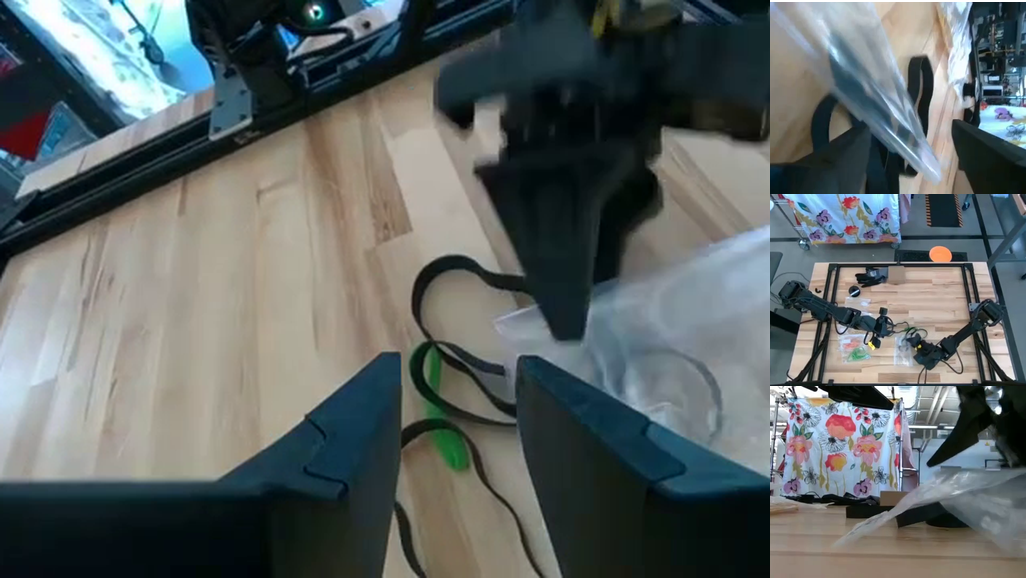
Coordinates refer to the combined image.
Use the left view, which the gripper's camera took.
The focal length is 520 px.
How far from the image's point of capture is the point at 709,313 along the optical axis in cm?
26.5

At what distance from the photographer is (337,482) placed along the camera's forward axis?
5.8cm

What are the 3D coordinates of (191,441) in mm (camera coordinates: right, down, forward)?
(-128, 102, 350)

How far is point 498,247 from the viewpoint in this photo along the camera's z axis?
34.7 cm

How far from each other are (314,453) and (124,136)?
74.7cm

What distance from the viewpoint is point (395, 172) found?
43.7cm

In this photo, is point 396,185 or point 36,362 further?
point 36,362

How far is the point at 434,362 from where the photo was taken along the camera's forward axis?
0.311m

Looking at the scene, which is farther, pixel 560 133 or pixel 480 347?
pixel 480 347

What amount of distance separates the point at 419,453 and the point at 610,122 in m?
0.190

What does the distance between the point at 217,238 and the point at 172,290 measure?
2.35 inches

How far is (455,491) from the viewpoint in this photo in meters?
0.264

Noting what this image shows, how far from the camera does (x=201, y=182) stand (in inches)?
21.66

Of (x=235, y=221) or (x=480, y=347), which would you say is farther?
(x=235, y=221)

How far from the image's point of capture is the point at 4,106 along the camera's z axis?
163.9 cm

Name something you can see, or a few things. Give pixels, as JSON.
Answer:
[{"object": "green rubber band", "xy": [450, 446]}]

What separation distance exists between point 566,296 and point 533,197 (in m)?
0.042

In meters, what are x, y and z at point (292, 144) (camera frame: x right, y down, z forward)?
(-0.091, -0.143, 0.527)
